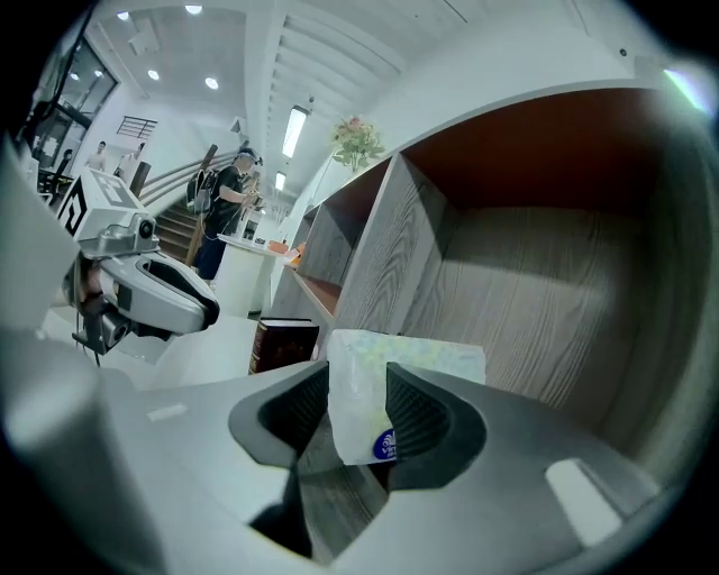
The spot at column 284, row 229 is at a depth of 1711 mm.
Looking through the camera, the spot at column 271, row 136 is about 2310 mm away.
From the look of it, the spot at column 202, row 257 is 1189 mm from the camera.
The straight-line distance between the spot at column 271, row 136 and the spot at column 354, row 267 is 3783 mm.
The distance separating the spot at column 279, row 181 and the spot at column 284, row 229 is roughly 2862 mm.
The z-distance from the camera to the spot at column 354, row 267 is 177 mm.
The depth of the spot at column 279, row 181 is 3530 mm.
